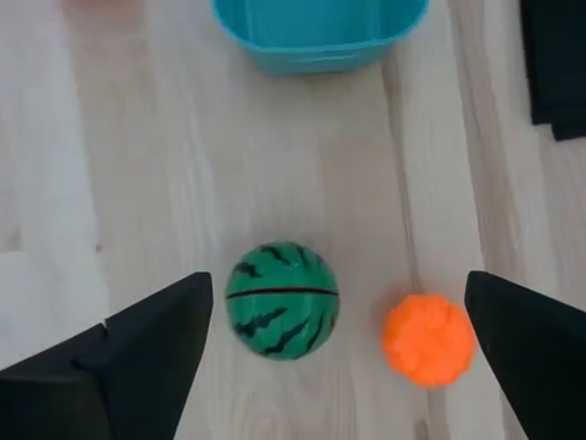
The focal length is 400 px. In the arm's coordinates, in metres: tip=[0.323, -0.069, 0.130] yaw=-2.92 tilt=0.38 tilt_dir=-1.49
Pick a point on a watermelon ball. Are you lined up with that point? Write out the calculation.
Watermelon ball: at (283, 301)
Where the gripper would land: (317, 267)
Error right in the image ≈ -0.018 m
Error up in the image ≈ -0.014 m
Image right, in the arm's axes = (cos(yaw), sin(yaw)) = (cos(-2.92), sin(-2.92)) = (-0.976, -0.220)
Image up, in the arm's axes = (-sin(yaw), cos(yaw)) = (0.220, -0.976)
Move = error right × image right + error up × image up = -0.018 × (-0.976, -0.220) + (-0.014) × (0.220, -0.976) = (0.014, 0.018) m
New position = tip + move = (0.323, -0.069) + (0.014, 0.018) = (0.337, -0.051) m
Length of the move = √(0.014² + 0.018²) = 0.023 m
Lined up (within 0.02 m)? 0.023 ≥ 0.02, so no
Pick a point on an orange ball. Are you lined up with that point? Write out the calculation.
Orange ball: at (429, 339)
Where the gripper would land: (317, 267)
Error right in the image ≈ 0.060 m
Error up in the image ≈ -0.039 m
Image right, in the arm's axes = (cos(yaw), sin(yaw)) = (cos(-2.92), sin(-2.92)) = (-0.976, -0.220)
Image up, in the arm's axes = (-sin(yaw), cos(yaw)) = (0.220, -0.976)
Move = error right × image right + error up × image up = 0.060 × (-0.976, -0.220) + (-0.039) × (0.220, -0.976) = (-0.067, 0.025) m
New position = tip + move = (0.323, -0.069) + (-0.067, 0.025) = (0.256, -0.044) m
Length of the move = √((-0.067)² + 0.025²) = 0.072 m
Lined up (within 0.02 m)? 0.072 ≥ 0.02, so no
